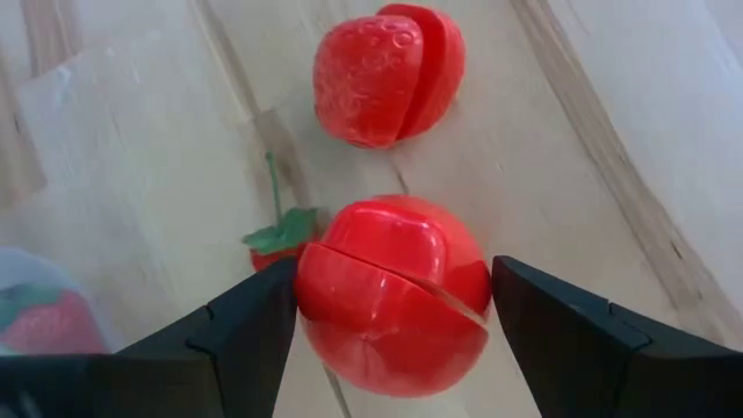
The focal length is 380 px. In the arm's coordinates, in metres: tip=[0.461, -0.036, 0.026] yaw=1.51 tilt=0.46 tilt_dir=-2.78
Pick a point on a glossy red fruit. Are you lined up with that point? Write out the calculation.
Glossy red fruit: pixel (392, 282)
Going straight down, the gripper lands at: (406, 271)
Offset right in the picture ≈ -0.001 m
Offset up in the picture ≈ 0.000 m
Picture right, in the arm's axes = (cos(yaw), sin(yaw)) = (cos(1.51), sin(1.51)) = (0.061, 0.998)
Picture up, in the arm's axes = (-sin(yaw), cos(yaw)) = (-0.998, 0.061)
Move = offset right · picture right + offset up · picture up = -0.001 · (0.061, 0.998) + 0.000 · (-0.998, 0.061) = (0.000, -0.001) m
Target = tip + move = (0.461, -0.036) + (0.000, -0.001) = (0.461, -0.037) m
Distance to move = √(0.000² + (-0.001)²) = 0.001 m
Lined up (within 0.02 m)? 0.001 < 0.02, so yes
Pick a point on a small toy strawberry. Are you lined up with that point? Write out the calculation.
Small toy strawberry: pixel (276, 243)
Going straight down, the gripper lands at: (406, 271)
Offset right in the picture ≈ -0.047 m
Offset up in the picture ≈ 0.008 m
Picture right, in the arm's axes = (cos(yaw), sin(yaw)) = (cos(1.51), sin(1.51)) = (0.061, 0.998)
Picture up, in the arm's axes = (-sin(yaw), cos(yaw)) = (-0.998, 0.061)
Move = offset right · picture right + offset up · picture up = -0.047 · (0.061, 0.998) + 0.008 · (-0.998, 0.061) = (-0.011, -0.046) m
Target = tip + move = (0.461, -0.036) + (-0.011, -0.046) = (0.450, -0.082) m
Distance to move = √((-0.011)² + (-0.046)²) = 0.047 m
Lined up (within 0.02 m)? 0.047 ≥ 0.02, so no
